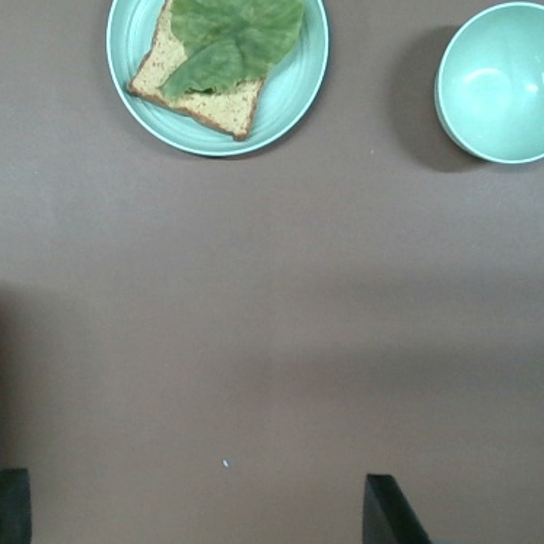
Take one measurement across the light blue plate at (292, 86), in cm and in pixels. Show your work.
Physical size ≈ 20.0 cm
Edge pixels: (107, 45), (328, 45)
Size in pixels = 328 − 107 = 221 px
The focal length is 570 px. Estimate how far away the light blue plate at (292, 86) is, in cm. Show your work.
Depth = focal length × physical size / size in pixels = 570 × 20.0 / 221 = 51.6 cm
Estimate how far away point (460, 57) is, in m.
0.507
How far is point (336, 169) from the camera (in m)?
0.540
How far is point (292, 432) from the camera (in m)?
0.568
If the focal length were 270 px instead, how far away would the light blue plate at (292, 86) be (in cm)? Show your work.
Depth = focal length × physical size / size in pixels = 270 × 20.0 / 221 = 24.4 cm
